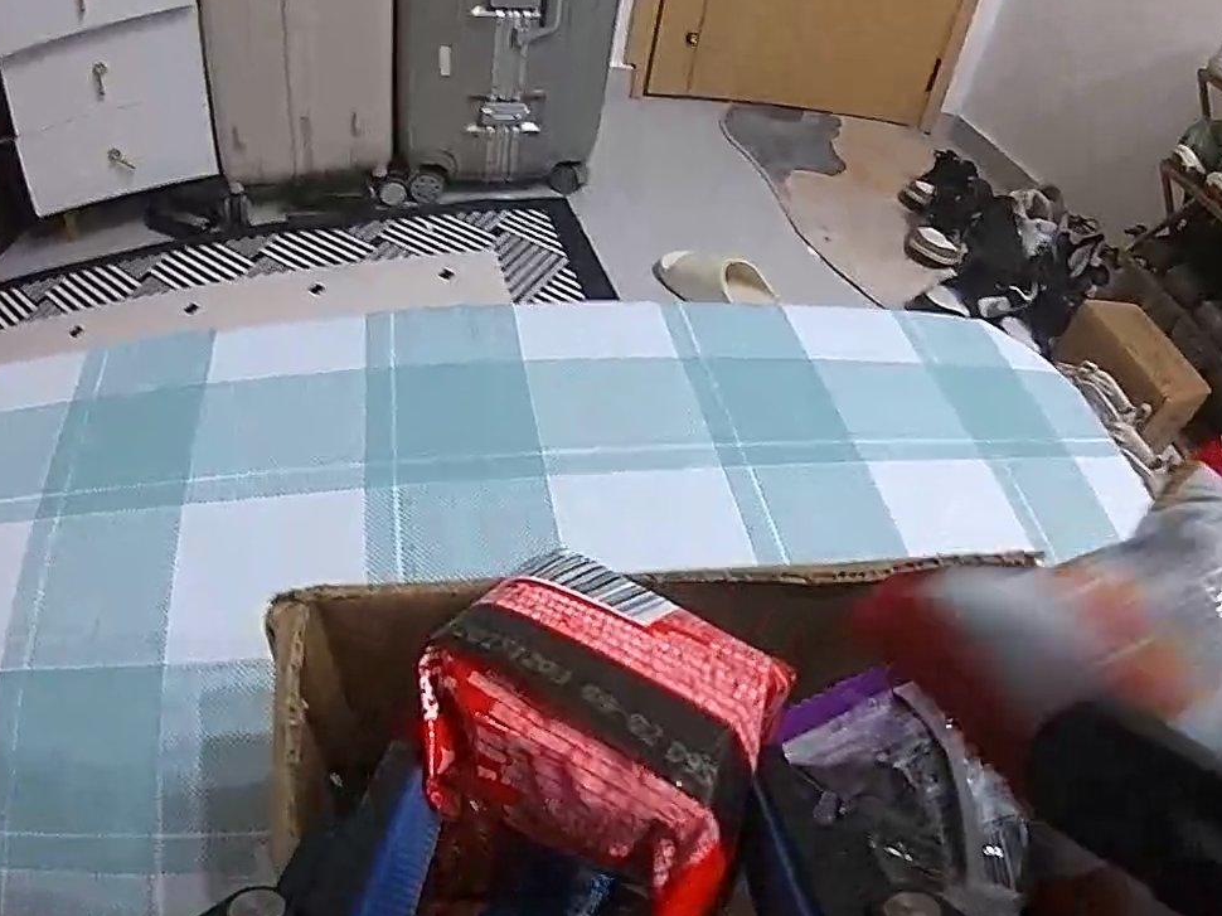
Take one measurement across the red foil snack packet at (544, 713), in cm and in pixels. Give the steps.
Actual size: about 5.1 cm
Opposite edges: (425, 649), (739, 819)
Apparent size = sqrt((739 - 425)^2 + (819 - 649)^2) = 357 px
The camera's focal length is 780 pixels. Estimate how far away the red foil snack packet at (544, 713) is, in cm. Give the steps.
Distance = focal length * actual size / apparent size = 780 * 5.1 / 357 = 11.1 cm
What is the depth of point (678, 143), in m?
1.78
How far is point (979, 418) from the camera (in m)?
0.44
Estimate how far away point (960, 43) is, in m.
1.83
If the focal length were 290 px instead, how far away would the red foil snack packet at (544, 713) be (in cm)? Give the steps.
Distance = focal length * actual size / apparent size = 290 * 5.1 / 357 = 4.1 cm
